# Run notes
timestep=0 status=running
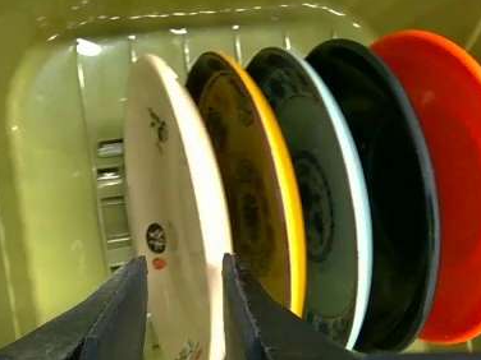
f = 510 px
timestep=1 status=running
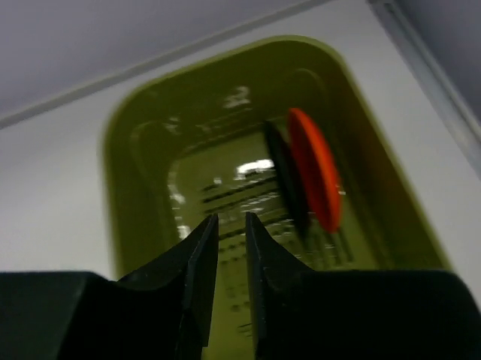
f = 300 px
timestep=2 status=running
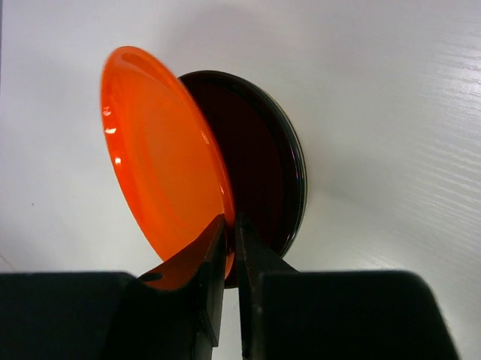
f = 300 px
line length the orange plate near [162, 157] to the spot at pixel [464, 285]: 19.4 cm
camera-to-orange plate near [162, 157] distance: 19.6 cm
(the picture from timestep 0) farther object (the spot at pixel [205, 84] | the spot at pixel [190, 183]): the spot at pixel [205, 84]
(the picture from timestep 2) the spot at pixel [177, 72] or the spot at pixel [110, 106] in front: the spot at pixel [110, 106]
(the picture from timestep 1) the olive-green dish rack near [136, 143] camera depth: 36.1 cm
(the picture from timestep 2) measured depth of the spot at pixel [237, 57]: 21.8 cm
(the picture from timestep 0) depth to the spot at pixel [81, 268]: 28.7 cm
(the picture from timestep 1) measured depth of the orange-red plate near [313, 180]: 31.5 cm
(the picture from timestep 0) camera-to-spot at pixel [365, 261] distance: 17.5 cm
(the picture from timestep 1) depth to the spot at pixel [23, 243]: 48.3 cm
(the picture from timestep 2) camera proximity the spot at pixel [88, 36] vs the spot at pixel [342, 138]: the spot at pixel [342, 138]
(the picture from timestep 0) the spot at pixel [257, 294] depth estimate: 11.1 cm
